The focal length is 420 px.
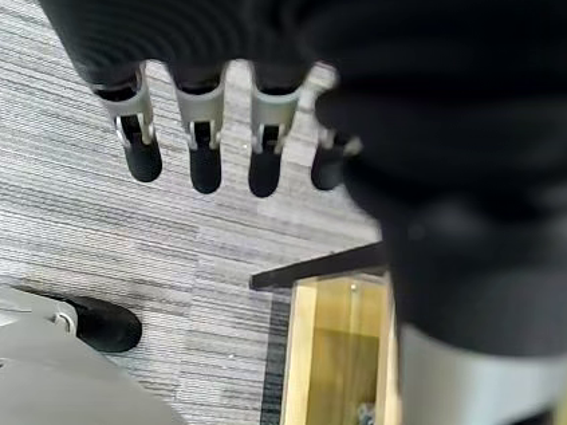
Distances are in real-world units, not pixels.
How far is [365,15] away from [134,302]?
55.6 centimetres

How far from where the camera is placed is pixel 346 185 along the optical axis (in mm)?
66

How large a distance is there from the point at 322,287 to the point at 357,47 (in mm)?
506

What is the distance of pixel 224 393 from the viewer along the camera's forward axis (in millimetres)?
573

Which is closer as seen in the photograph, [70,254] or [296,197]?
[70,254]

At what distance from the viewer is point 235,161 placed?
64.2cm

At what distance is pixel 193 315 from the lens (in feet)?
1.89

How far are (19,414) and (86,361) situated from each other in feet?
0.28

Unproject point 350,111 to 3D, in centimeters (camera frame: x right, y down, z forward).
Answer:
(1.0, -1.4, 6.4)

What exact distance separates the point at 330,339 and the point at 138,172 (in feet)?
1.39

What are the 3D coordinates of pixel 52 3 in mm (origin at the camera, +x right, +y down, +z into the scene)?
(-41, -37, 77)

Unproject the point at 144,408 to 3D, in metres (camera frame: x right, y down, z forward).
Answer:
(-0.047, 0.066, 0.135)

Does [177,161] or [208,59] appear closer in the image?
[208,59]

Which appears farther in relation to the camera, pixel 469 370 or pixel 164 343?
pixel 164 343

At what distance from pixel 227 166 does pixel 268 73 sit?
0.51 meters

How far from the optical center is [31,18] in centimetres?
56.4

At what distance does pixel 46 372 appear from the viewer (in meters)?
0.15

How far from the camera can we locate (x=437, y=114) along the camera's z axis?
0.169 ft

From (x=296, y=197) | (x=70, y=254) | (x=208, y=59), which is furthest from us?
(x=296, y=197)

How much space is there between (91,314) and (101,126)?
25.2 centimetres

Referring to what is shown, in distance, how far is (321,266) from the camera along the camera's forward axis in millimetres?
465

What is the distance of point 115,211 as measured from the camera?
0.56m

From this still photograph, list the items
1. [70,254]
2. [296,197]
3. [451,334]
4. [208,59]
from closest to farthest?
[451,334]
[208,59]
[70,254]
[296,197]
